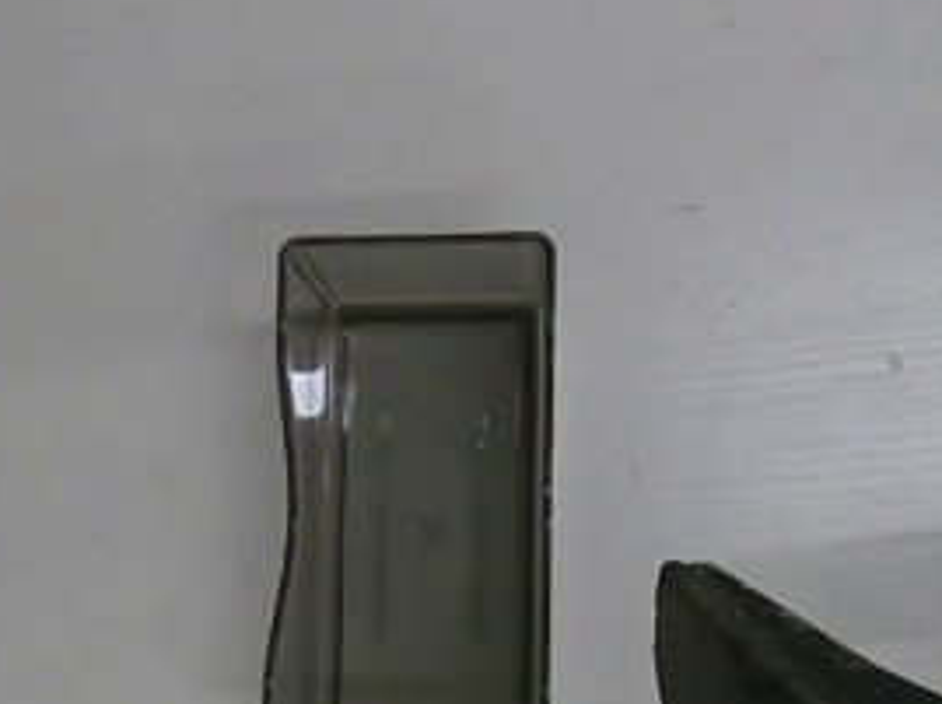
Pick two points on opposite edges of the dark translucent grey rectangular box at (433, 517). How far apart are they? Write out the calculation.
Real span ≈ 8.2 cm
Opposite edges: (291, 515), (547, 519)
Span in pixels = √((547 - 291)² + (519 - 515)²) = 256 px
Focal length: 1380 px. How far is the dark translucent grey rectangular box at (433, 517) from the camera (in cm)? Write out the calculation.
Distance = focal length × real span / span in pixels = 1380 × 8.2 / 256 = 44.2 cm
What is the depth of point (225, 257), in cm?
46.9
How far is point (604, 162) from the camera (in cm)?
45.3
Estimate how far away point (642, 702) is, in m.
0.43
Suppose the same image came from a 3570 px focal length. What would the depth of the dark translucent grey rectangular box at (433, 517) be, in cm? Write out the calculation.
Distance = focal length × real span / span in pixels = 3570 × 8.2 / 256 = 114.4 cm
